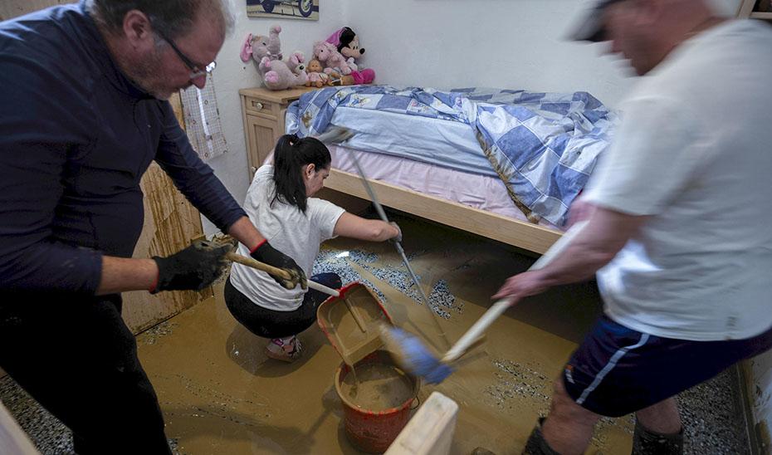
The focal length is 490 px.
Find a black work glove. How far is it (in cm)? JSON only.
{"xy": [191, 267], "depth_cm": 116.9}
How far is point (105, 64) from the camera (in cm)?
106.8
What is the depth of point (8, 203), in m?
0.960
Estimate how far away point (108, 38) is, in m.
1.062
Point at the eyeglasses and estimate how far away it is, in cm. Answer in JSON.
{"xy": [189, 61], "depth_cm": 108.9}
